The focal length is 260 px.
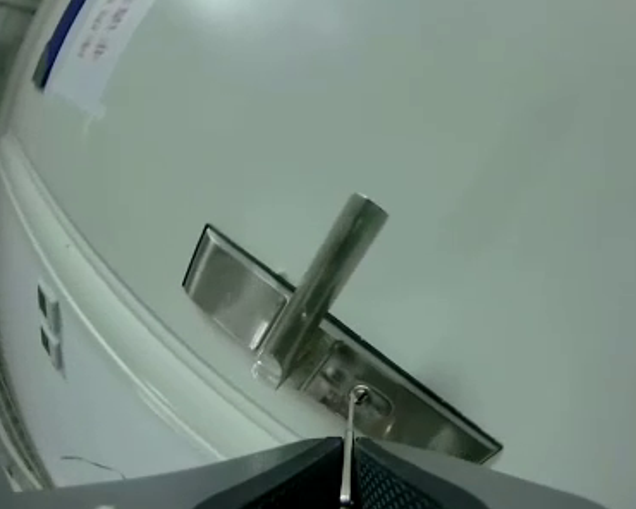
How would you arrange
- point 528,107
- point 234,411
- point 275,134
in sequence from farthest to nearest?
1. point 234,411
2. point 275,134
3. point 528,107

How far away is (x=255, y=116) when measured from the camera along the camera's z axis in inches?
7.43

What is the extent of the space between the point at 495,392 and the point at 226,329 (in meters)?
0.217

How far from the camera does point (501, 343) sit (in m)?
0.140

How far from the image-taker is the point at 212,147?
0.203 m

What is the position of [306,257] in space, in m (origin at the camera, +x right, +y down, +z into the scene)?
(-0.008, 0.002, 0.180)

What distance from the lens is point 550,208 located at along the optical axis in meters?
0.125

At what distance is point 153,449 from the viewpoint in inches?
11.79

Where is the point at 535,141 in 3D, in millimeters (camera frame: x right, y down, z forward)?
(127, -77, 127)

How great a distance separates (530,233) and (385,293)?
0.099 metres

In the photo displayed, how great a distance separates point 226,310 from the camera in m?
0.201

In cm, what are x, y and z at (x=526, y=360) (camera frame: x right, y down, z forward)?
(14.5, 6.7, 13.5)

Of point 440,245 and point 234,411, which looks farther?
point 234,411

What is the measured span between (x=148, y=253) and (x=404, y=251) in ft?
0.765

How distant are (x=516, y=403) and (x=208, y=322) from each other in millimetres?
262

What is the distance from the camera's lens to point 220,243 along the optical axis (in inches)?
7.96

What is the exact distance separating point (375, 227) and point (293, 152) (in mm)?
90

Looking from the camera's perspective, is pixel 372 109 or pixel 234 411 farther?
pixel 234 411

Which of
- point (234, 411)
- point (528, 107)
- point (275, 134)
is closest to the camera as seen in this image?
point (528, 107)

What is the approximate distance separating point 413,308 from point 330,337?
63 millimetres

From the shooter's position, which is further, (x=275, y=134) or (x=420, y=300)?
(x=275, y=134)

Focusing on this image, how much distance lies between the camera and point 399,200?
0.157 metres

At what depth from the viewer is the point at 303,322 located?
13.9 centimetres
